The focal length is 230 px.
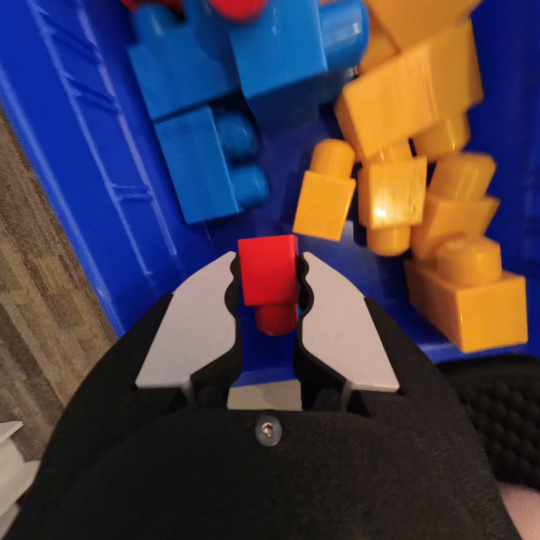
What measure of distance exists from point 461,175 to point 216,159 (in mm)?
138

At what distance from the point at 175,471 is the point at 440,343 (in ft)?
0.54

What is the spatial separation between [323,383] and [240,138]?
0.14 m

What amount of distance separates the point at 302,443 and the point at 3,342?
6.441ft

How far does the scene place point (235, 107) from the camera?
14.7 cm

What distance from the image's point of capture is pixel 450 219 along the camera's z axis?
130 millimetres

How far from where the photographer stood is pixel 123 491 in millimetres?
41

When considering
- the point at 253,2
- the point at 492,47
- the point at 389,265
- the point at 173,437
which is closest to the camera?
the point at 173,437

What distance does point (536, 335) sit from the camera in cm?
12.7

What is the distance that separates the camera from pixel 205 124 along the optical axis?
0.14 metres

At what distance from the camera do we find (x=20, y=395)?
4.606 ft

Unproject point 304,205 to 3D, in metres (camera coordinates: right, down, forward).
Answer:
(0.021, -0.040, 0.142)

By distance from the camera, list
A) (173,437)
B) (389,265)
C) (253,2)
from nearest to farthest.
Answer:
1. (173,437)
2. (253,2)
3. (389,265)

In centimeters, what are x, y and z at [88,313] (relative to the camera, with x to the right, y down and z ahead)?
(-90.0, 21.2, 114.5)

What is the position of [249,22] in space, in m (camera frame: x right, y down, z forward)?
(-0.008, -0.103, 0.095)

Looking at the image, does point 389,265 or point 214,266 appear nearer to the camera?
point 214,266

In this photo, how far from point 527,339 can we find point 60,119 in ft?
0.81

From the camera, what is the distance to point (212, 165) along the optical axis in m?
0.14

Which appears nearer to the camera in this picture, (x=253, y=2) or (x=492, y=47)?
(x=253, y=2)

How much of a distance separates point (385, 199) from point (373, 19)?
0.09 meters

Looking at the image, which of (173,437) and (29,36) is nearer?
(173,437)

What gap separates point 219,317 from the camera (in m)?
0.08

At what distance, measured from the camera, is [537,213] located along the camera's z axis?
0.11 m
